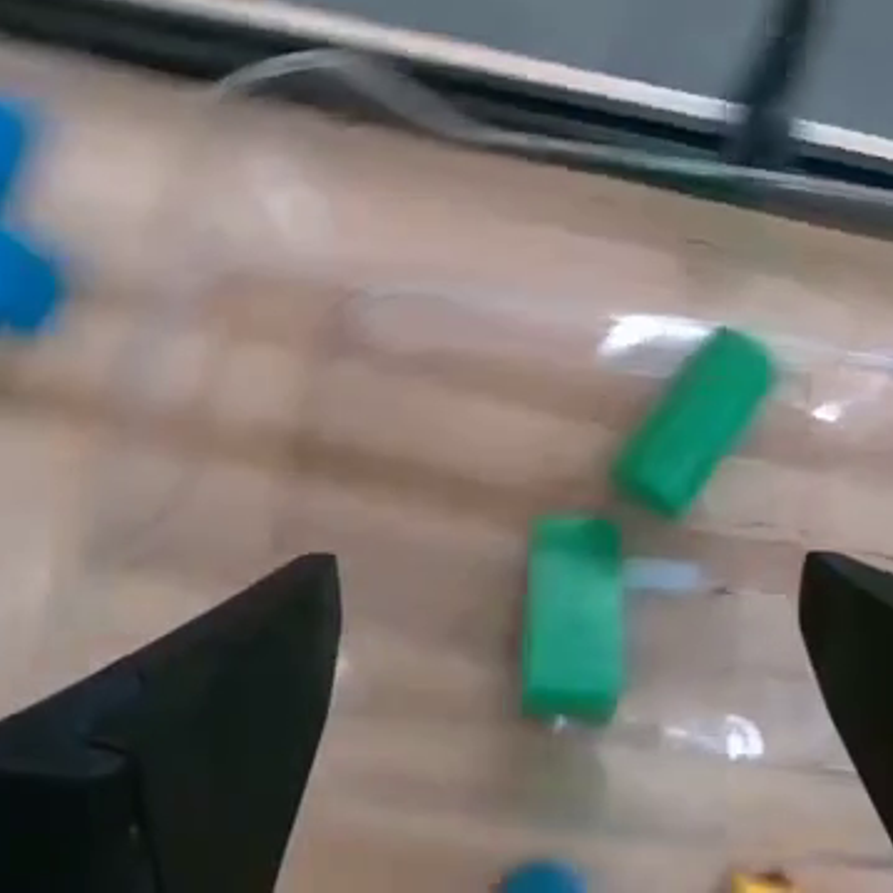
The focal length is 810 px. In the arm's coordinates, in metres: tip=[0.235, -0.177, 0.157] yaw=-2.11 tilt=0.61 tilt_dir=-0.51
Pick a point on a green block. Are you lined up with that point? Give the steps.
Green block: at (573, 633)
Where the gripper would land, going straight down: (548, 625)
Error right in the picture ~ 0.008 m
Error up in the picture ~ -0.002 m
Picture right, in the arm's axes = (cos(yaw), sin(yaw)) = (cos(-2.11), sin(-2.11)) = (-0.513, -0.858)
Picture up, in the arm's axes = (-sin(yaw), cos(yaw)) = (0.858, -0.513)
Move = error right * picture right + error up * picture up = 0.008 * (-0.513, -0.858) + (-0.002) * (0.858, -0.513) = (-0.006, -0.006) m
Target = tip + move = (0.235, -0.177) + (-0.006, -0.006) = (0.229, -0.183) m
Length of the move = sqrt((-0.006)**2 + (-0.006)**2) = 0.008 m
Lined up (within 0.02 m)? 0.008 < 0.02, so yes
